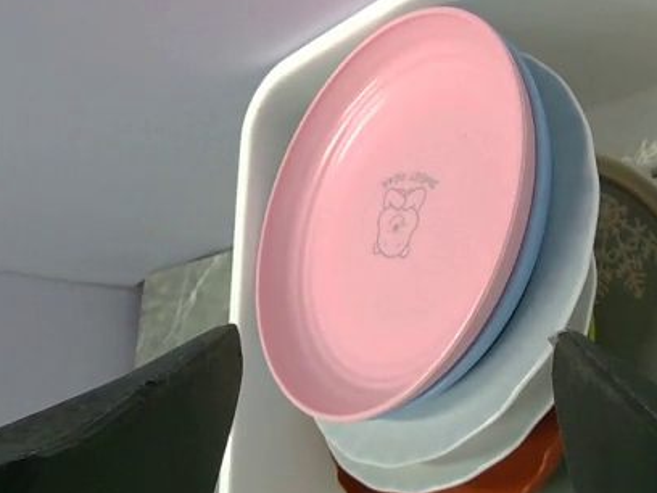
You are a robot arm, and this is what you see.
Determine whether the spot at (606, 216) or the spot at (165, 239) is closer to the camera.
The spot at (606, 216)

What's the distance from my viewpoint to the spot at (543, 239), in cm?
Around 23.5 cm

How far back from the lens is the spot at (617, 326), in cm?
Around 29.3 cm

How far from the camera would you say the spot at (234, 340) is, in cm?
Around 14.8 cm

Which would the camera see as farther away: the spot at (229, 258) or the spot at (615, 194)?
The spot at (229, 258)

